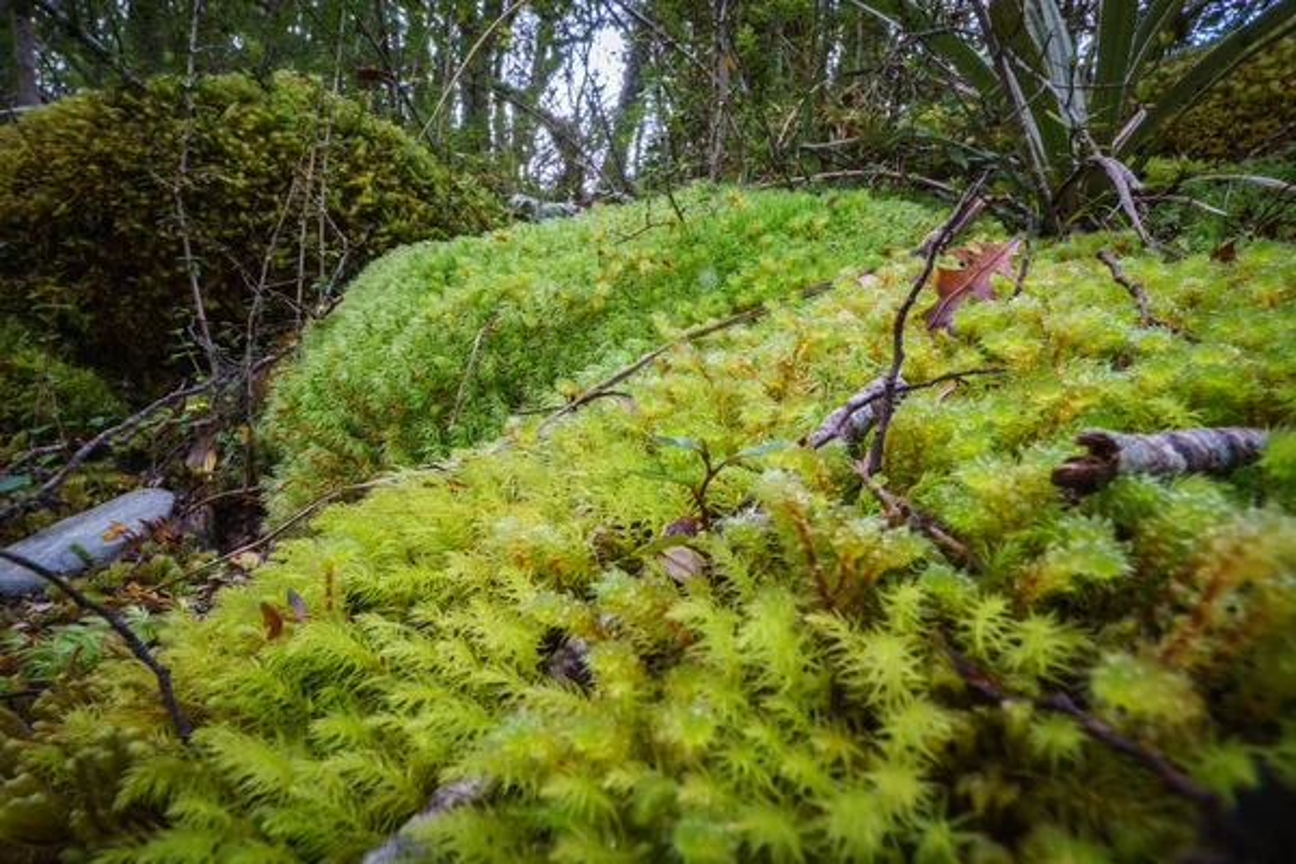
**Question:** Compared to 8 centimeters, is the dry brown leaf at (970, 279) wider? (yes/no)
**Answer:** no

